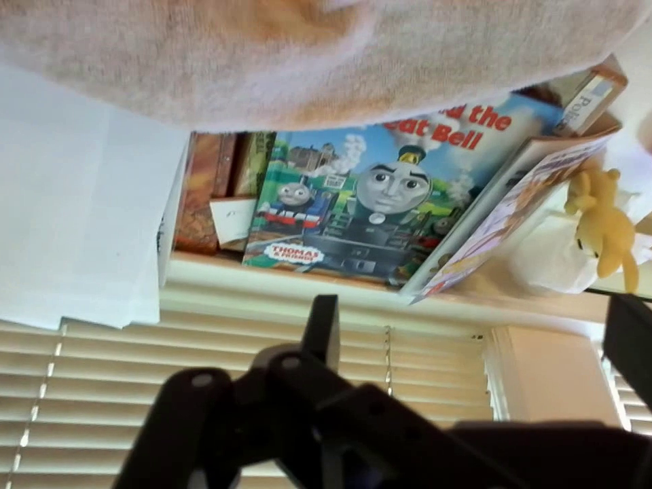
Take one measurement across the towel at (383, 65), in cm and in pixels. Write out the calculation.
Real span ≈ 33.3 cm
Edge pixels: (12, 65), (590, 65)
Span in pixels = 590 - 12 = 578 px
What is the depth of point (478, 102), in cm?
36.2
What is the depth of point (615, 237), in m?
0.451
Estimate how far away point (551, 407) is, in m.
0.560
